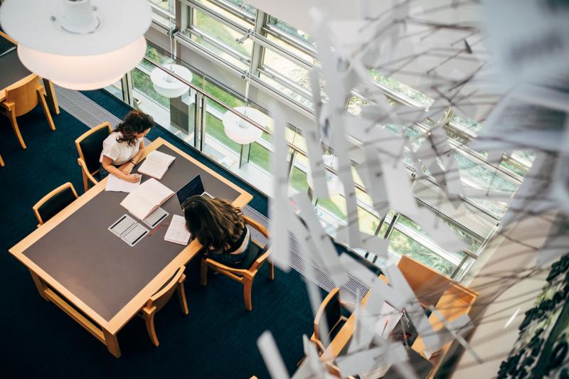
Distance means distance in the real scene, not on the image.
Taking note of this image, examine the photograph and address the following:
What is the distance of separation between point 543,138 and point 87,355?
452cm

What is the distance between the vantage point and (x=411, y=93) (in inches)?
286

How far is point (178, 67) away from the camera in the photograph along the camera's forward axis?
6512 mm

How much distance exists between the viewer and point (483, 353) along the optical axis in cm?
159

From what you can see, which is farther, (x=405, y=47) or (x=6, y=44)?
(x=6, y=44)

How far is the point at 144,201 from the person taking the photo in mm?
4555

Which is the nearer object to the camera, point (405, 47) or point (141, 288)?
point (405, 47)

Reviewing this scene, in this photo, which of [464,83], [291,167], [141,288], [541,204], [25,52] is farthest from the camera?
[291,167]

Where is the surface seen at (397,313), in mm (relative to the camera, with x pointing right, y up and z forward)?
(296, -327, 1291)

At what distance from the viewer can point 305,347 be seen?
1.19 meters

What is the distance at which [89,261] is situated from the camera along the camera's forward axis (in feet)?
13.4

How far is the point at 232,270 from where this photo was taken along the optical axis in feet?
14.4

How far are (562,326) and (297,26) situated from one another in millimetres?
5151

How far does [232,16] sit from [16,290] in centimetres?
537

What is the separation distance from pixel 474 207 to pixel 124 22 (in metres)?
1.92

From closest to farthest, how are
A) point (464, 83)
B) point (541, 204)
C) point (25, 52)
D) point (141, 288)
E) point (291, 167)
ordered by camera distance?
point (541, 204)
point (464, 83)
point (25, 52)
point (141, 288)
point (291, 167)

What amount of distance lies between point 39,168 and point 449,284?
17.9 feet

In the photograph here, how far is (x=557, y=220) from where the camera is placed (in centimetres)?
86

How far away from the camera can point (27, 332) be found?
4.52m

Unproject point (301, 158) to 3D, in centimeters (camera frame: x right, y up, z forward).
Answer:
(17, 32, 505)

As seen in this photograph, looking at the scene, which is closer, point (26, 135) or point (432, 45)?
point (432, 45)

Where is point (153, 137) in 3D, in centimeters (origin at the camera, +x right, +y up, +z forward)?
(-165, 66, 623)

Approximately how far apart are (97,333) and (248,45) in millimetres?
5598
